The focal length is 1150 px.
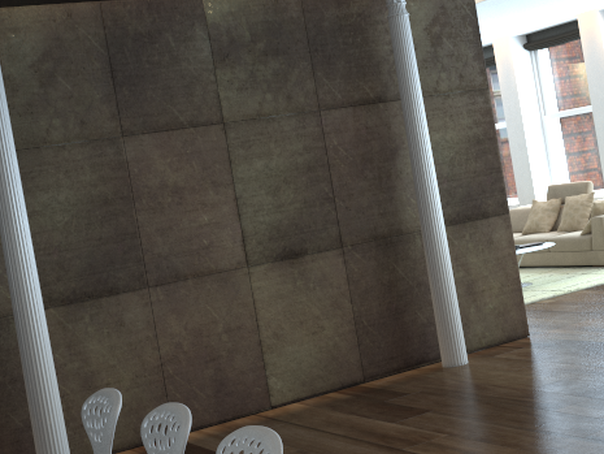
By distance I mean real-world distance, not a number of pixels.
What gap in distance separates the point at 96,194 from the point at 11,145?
716 millimetres

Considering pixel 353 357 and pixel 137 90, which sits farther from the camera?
pixel 353 357

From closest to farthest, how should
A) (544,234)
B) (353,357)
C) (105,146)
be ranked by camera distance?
1. (105,146)
2. (353,357)
3. (544,234)

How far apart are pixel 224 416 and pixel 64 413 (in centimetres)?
108

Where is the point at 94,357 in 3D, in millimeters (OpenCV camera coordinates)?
(-1314, 824, 7553)

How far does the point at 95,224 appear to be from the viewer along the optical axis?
7585mm

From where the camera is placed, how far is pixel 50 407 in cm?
711

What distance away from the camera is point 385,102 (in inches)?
338

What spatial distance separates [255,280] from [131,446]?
136cm

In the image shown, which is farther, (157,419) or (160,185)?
(160,185)

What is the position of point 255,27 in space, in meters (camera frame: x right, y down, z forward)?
(-0.33, -1.40, 8.13)

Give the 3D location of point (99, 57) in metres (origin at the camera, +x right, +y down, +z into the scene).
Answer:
(-1.31, -1.10, 7.63)

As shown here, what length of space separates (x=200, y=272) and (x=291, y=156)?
106 centimetres

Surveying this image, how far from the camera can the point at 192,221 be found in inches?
310

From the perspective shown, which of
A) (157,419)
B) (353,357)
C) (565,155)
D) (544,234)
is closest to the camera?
(157,419)

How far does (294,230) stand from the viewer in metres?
8.21

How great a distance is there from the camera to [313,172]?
8295 mm

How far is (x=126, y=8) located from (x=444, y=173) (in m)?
2.70

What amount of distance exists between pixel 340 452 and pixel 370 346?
2.00 meters

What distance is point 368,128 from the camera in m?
8.51

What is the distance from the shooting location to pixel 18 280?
7064 mm

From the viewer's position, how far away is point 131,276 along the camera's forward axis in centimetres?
768

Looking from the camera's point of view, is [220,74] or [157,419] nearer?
[157,419]
